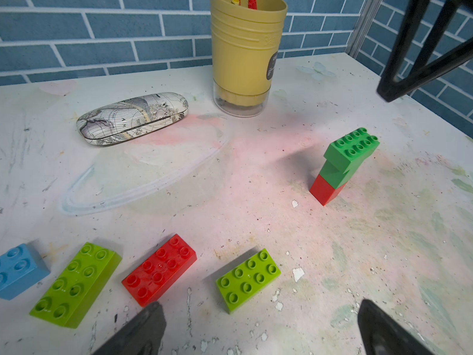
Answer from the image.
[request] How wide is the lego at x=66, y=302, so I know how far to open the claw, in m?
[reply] About 0.038 metres.
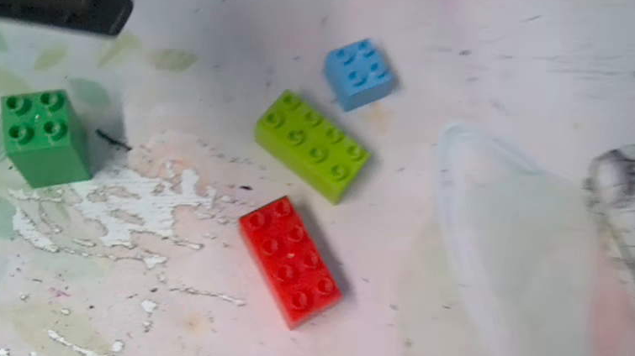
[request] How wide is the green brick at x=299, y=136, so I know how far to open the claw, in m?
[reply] About 0.036 metres.
